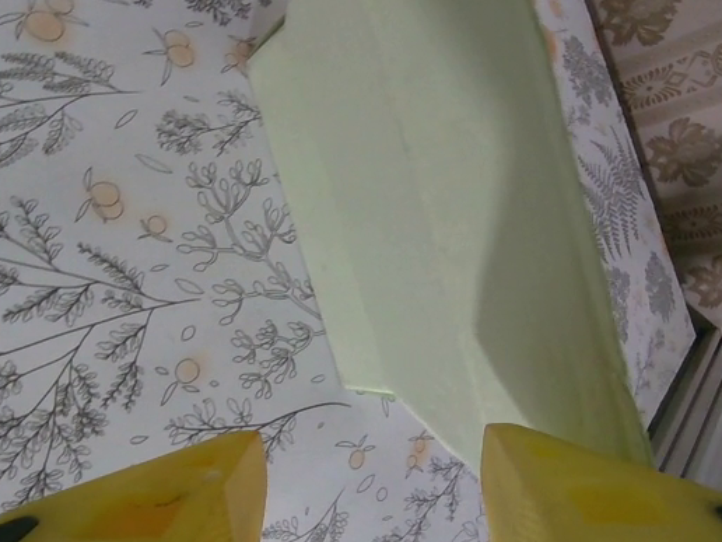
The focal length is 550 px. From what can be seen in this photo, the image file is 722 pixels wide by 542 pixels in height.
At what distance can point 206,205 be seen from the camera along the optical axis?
0.215m

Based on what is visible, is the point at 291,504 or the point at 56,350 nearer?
the point at 56,350

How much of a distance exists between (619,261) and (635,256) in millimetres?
34

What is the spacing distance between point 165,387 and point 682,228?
527 millimetres

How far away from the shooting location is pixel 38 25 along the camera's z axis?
0.182 metres

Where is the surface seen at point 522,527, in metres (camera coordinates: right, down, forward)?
(0.021, 0.033, 0.071)

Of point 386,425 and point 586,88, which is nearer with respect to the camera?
point 386,425

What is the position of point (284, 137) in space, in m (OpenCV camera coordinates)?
(-0.031, -0.054, 0.221)

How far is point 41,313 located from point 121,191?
49 mm

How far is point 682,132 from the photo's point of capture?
0.500m

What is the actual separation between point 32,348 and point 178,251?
0.189 feet

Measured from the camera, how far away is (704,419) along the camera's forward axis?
506 mm

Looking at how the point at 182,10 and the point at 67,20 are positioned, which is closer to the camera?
the point at 67,20

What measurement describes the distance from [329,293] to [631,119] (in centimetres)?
43.8

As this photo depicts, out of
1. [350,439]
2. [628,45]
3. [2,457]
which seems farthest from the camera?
[628,45]

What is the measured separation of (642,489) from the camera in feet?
0.227

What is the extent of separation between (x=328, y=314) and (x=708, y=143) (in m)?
0.439

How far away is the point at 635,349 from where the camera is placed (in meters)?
0.437

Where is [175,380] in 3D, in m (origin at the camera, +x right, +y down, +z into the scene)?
(-0.067, 0.040, 0.199)

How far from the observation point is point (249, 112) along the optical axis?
232mm

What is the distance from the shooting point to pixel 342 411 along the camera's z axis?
245 mm

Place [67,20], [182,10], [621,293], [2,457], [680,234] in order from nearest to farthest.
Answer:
1. [2,457]
2. [67,20]
3. [182,10]
4. [621,293]
5. [680,234]

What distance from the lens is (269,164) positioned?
235mm
